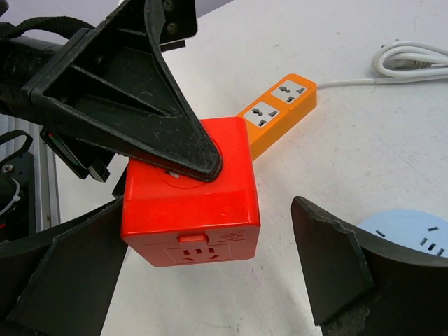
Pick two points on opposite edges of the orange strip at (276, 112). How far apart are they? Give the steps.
Real span ≈ 5.6 cm
Opposite edges: (261, 95), (290, 128)
Apparent span = sqrt((290 - 261)^2 + (128 - 95)^2) = 44 px
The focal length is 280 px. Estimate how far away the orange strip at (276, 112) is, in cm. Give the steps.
Distance = focal length * real span / apparent span = 280 * 5.6 / 44 = 35.6 cm
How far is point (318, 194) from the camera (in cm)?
29.3
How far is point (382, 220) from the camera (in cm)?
23.5
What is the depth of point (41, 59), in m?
0.16
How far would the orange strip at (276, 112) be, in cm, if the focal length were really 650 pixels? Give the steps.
Distance = focal length * real span / apparent span = 650 * 5.6 / 44 = 82.7 cm
